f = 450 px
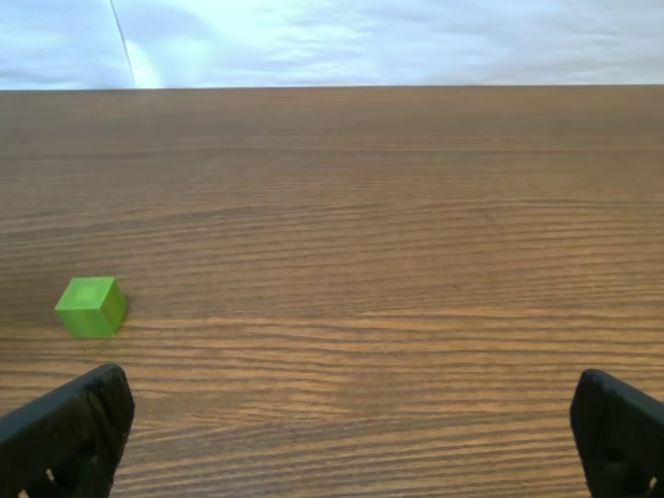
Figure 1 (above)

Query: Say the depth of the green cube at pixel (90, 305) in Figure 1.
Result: roughly 27.3 cm
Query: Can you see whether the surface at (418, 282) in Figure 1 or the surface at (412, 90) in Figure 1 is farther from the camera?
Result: the surface at (412, 90) in Figure 1
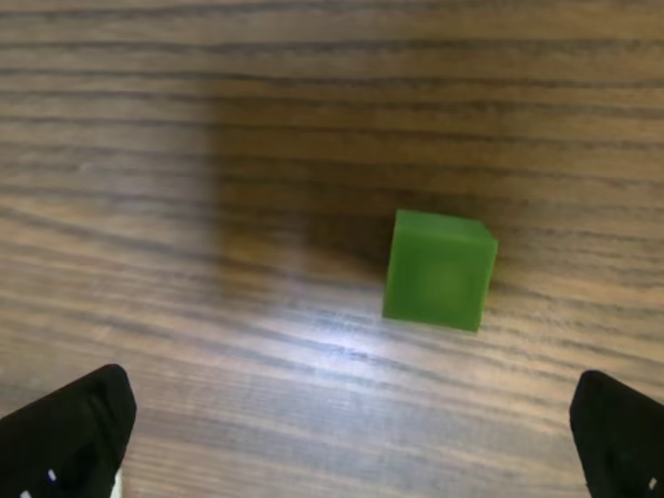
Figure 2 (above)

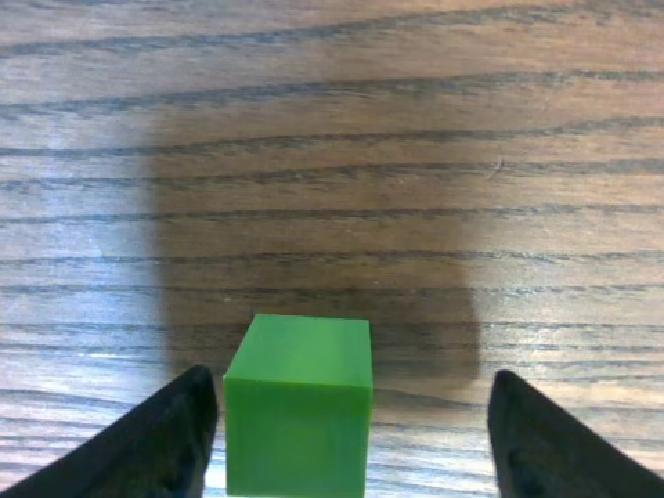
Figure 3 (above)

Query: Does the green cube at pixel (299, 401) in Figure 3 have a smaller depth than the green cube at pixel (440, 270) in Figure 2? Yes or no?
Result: yes
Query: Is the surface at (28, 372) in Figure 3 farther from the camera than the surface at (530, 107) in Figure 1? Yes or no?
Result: no
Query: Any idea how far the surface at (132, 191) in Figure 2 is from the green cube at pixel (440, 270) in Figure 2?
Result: roughly 10.2 cm
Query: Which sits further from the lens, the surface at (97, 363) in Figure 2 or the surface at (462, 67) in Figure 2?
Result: the surface at (97, 363) in Figure 2
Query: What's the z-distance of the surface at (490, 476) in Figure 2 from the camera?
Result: roughly 15.8 cm
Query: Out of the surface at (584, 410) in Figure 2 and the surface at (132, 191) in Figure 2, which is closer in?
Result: the surface at (584, 410) in Figure 2
